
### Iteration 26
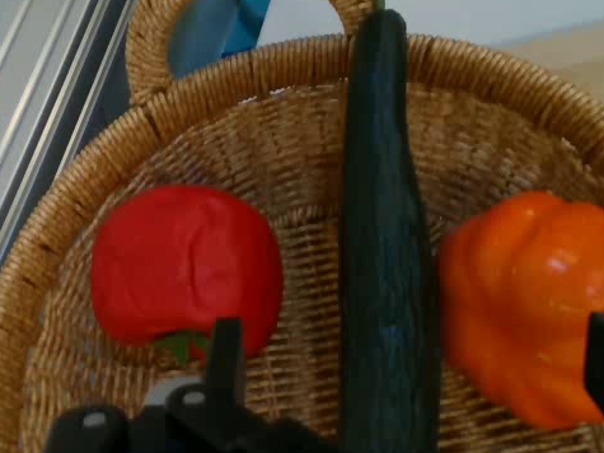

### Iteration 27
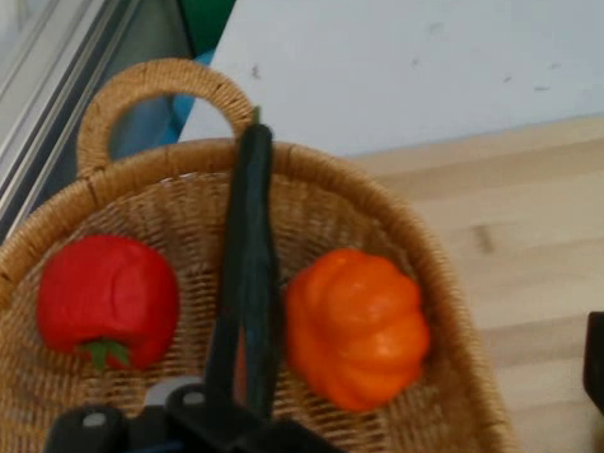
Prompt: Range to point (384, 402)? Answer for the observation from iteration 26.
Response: Around 25cm


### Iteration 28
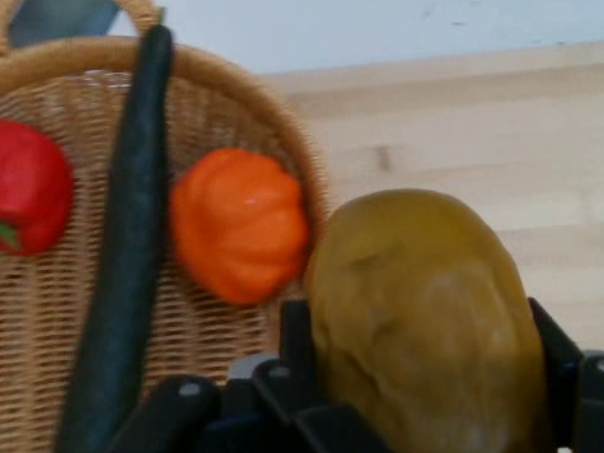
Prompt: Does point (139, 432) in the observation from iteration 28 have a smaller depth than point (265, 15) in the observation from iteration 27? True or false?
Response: True

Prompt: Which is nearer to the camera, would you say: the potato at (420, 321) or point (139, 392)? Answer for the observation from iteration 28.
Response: The potato at (420, 321)

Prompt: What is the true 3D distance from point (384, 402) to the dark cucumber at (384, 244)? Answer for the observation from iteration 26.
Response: Around 5cm

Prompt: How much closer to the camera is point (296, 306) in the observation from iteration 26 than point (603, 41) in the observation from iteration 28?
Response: 20cm

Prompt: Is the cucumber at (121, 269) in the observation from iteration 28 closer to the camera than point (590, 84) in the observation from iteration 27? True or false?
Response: True

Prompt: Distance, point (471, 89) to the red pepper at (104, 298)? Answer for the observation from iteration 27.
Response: Around 31cm

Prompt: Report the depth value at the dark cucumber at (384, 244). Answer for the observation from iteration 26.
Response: Around 27cm

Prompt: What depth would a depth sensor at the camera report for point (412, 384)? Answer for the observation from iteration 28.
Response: Around 15cm

